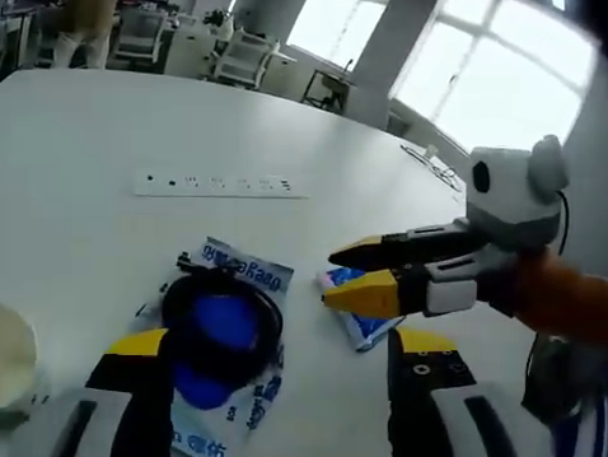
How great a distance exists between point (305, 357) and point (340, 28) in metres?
3.79

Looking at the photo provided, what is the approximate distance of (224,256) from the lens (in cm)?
26.9

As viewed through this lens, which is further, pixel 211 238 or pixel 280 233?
pixel 280 233

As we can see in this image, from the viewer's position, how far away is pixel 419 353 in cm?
9.5

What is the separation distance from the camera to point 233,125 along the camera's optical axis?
56.4cm

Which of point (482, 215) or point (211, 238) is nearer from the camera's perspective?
point (482, 215)

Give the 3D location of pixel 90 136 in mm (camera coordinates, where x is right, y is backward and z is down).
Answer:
(-347, -316, -147)

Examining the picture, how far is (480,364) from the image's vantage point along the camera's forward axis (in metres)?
0.34

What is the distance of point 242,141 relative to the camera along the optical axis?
520 millimetres

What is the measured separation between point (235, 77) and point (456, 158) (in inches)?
89.39

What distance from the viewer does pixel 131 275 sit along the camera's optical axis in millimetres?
214

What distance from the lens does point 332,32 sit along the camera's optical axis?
2897 millimetres

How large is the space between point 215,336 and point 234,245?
130mm

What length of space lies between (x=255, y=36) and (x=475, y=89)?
222.3 centimetres

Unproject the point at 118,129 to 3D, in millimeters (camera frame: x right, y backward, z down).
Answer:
(-324, -365, -173)

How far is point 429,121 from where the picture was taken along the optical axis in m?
2.19
